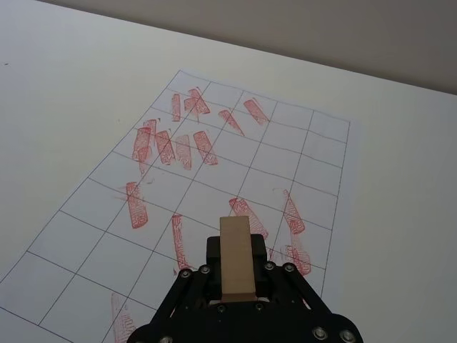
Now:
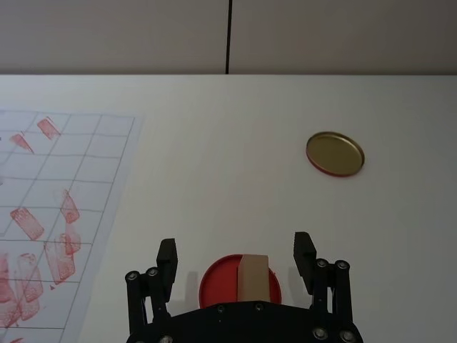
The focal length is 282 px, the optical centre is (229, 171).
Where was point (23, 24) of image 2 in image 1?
out of view
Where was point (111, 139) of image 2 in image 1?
[329, 142]
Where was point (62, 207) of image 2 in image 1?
[284, 211]
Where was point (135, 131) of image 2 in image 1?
[355, 139]
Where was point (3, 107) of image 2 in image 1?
[208, 77]
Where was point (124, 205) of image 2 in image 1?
[356, 229]
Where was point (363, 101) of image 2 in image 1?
out of view
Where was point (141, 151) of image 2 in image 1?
[366, 166]
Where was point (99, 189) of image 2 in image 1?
[324, 199]
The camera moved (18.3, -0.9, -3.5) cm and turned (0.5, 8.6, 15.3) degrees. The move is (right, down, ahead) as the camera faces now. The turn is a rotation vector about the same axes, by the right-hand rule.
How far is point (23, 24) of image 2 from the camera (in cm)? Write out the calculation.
Match in image 1: out of view, so can't triangulate
Estimated depth ≈ 35.5 cm
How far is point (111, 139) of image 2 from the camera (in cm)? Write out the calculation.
Match in image 1: (329, 142)
Lens distortion: small
Corrected for the turn = (329, 142) rotated by (-0.5, -8.6, -15.3) degrees = (274, 127)
Shift in x = 274 - 111 = 163 px
Pixels from centre = 274 - 229 = 45 px
Depth = (focal length * move right - pixels from centre * move ahead) / shift = (282 * 18.3 - 45 * (-3.5)) / 163 = (5160.6 - (-157.5)) / 163 = 5318.1 / 163 = 32.6 cm
